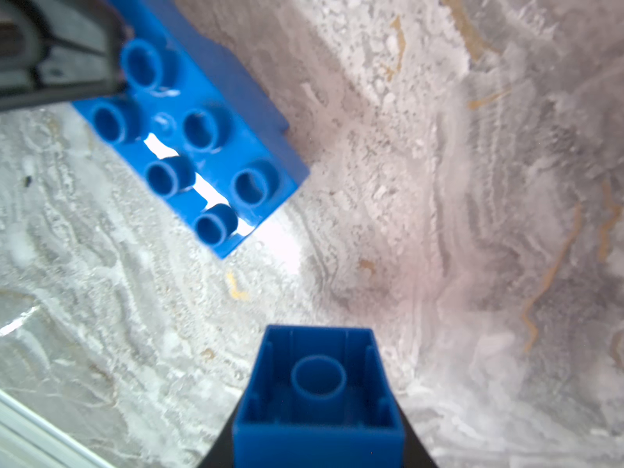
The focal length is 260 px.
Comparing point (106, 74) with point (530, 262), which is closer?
point (106, 74)

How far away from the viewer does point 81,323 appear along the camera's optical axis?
0.507 feet

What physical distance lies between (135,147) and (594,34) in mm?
130

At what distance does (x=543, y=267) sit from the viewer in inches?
4.01

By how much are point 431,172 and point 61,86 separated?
0.342 ft

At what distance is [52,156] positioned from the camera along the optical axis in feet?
0.380

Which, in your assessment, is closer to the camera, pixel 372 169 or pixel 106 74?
pixel 106 74

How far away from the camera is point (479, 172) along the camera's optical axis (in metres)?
0.092

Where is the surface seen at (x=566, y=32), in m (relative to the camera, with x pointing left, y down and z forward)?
(-0.074, -0.055, 0.075)

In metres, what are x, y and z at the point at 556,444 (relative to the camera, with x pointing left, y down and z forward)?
(-0.124, 0.100, 0.135)

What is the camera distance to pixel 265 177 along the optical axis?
0.061m

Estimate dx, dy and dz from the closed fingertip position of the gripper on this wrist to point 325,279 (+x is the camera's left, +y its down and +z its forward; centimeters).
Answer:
(-0.5, -3.0, 2.2)

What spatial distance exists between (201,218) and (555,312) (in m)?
0.139

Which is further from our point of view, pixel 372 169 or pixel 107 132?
pixel 372 169

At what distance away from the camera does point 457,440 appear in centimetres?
14.4

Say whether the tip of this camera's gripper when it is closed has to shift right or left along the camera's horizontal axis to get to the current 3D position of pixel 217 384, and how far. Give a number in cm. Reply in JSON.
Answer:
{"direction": "left", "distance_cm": 5.6}

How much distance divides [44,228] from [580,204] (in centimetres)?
23.2

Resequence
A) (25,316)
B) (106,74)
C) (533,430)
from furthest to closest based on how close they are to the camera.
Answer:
(25,316) > (533,430) > (106,74)

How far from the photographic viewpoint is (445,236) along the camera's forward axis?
10.3cm

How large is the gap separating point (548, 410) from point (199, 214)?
0.176 meters

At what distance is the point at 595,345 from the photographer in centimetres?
11.1

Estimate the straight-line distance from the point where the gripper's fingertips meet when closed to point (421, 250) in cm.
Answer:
6.2

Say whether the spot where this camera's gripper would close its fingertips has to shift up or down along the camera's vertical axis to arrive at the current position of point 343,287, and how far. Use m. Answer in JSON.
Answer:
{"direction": "up", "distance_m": 0.027}

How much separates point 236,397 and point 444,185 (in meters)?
0.155

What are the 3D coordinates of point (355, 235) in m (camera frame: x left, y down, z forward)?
(-0.018, 0.000, 0.108)

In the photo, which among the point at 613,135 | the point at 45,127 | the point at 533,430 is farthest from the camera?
the point at 533,430

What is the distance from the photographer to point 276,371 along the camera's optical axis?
0.077m
